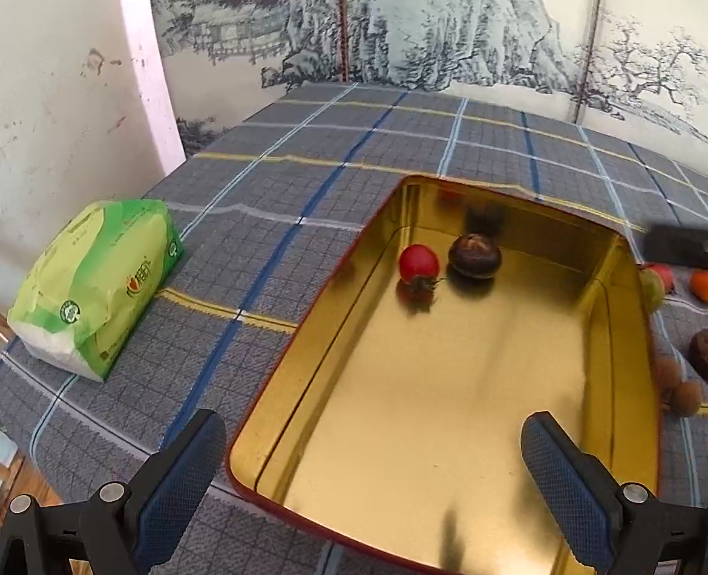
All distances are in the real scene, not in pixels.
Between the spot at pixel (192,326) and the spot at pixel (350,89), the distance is 547 millimeters.
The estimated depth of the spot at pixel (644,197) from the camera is 356 millimeters.
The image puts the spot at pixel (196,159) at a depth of 422 millimeters.
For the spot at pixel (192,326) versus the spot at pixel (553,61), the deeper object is the spot at pixel (553,61).
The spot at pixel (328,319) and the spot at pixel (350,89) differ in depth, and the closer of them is the spot at pixel (328,319).
